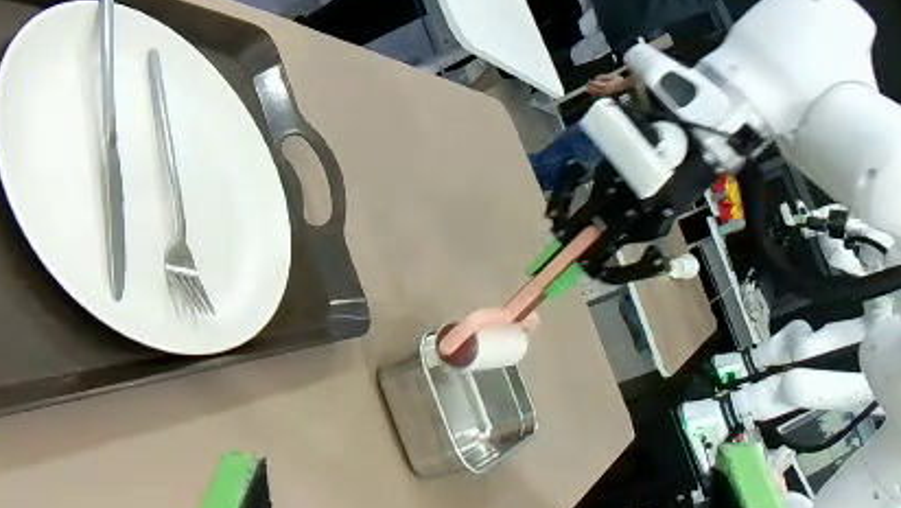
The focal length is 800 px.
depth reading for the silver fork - 19.1 inches
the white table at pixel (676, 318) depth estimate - 94.2 inches
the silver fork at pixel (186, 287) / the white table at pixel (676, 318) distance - 81.7 inches
